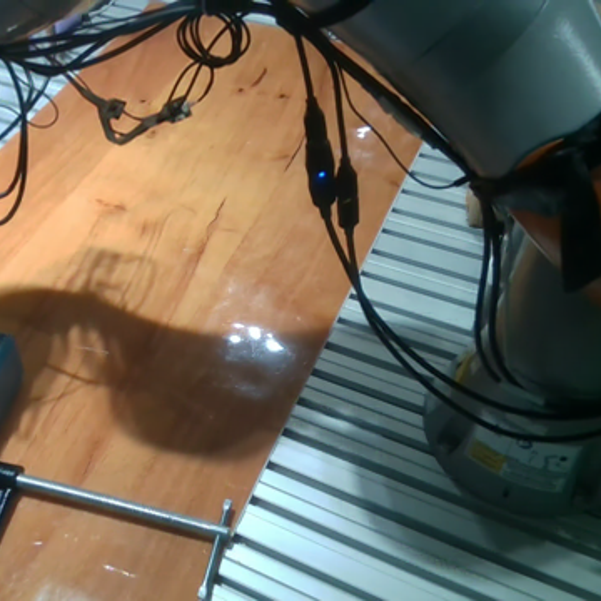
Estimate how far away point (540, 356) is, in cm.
66.6
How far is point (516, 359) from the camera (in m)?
0.68
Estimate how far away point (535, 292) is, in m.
0.68
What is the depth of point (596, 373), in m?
0.65
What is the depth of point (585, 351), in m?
0.65
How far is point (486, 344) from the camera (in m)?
0.70
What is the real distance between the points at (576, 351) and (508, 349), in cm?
5.5
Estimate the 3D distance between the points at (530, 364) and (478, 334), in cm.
6.0
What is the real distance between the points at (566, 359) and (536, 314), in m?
0.04
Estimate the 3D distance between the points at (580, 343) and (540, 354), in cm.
3.3
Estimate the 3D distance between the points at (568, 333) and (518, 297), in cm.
5.1
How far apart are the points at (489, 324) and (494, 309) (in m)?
0.01
